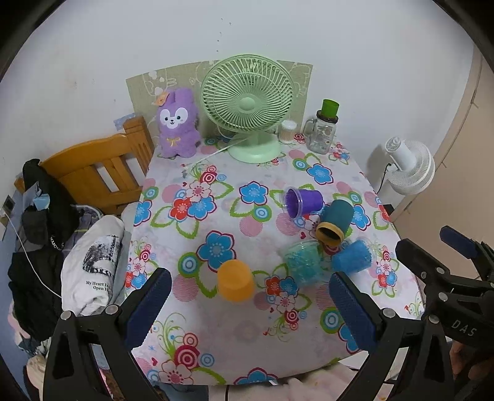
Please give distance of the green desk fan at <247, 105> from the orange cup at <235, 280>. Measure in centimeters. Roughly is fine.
roughly 35 cm

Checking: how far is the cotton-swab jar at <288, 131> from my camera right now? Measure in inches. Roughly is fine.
It's roughly 23 in from the lens.

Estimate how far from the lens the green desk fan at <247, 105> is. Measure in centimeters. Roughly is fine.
Around 37 cm.

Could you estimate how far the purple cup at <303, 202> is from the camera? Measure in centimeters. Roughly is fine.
Approximately 40 cm.

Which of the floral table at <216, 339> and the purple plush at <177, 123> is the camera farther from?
The farther one is the purple plush.

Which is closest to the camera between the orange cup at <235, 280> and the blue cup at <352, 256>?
The orange cup is in front.

